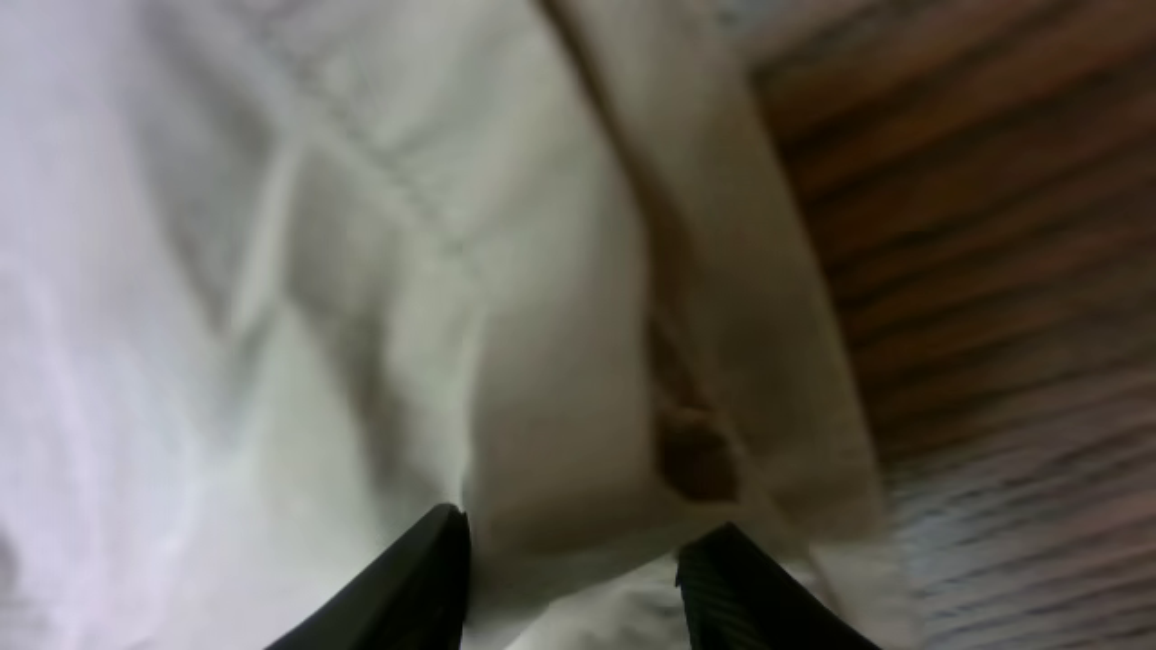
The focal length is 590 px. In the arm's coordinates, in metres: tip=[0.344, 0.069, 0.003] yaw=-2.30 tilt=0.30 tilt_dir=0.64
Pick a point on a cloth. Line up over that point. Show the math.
Cloth: pixel (410, 278)
Where the gripper would land: (571, 537)
Offset right in the picture ≈ -0.030 m
Offset up in the picture ≈ 0.039 m
Picture right, in the arm's axes = (cos(yaw), sin(yaw)) = (cos(-2.30), sin(-2.30)) = (-0.666, -0.746)
Picture up, in the arm's axes = (-sin(yaw), cos(yaw)) = (0.746, -0.666)
Move = offset right · picture right + offset up · picture up = -0.030 · (-0.666, -0.746) + 0.039 · (0.746, -0.666) = (0.049, -0.004) m
Goal = tip + move = (0.344, 0.069) + (0.049, -0.004) = (0.393, 0.065) m
Length of the move = √(0.049² + (-0.004)²) = 0.049 m
Lined up to begin with (within 0.02 m)? 0.049 ≥ 0.02, so no
